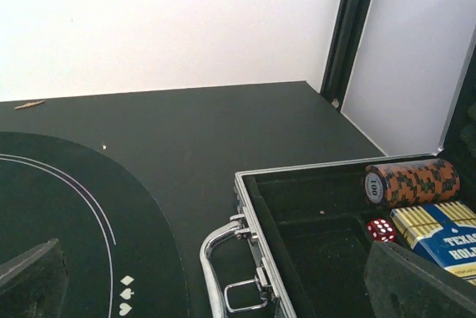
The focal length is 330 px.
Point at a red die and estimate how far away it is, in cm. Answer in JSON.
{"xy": [379, 229], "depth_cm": 25.8}
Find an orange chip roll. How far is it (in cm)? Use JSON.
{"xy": [410, 182], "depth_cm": 27.8}
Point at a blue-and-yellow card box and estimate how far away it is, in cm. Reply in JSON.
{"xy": [443, 235], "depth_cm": 24.7}
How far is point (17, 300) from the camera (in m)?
0.073
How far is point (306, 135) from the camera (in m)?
0.406
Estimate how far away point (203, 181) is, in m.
0.330
